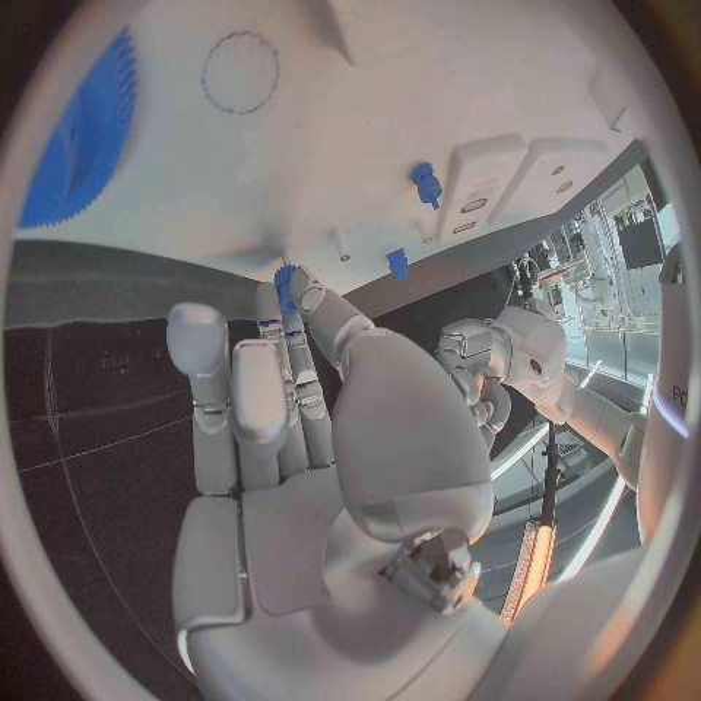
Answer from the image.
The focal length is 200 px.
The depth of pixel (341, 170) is three inches.
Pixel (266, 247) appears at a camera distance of five inches.
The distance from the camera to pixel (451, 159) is three inches.
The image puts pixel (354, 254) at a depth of seven inches.
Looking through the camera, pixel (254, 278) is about six inches away.
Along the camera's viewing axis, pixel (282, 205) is four inches out.
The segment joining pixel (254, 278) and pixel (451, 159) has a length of six inches.
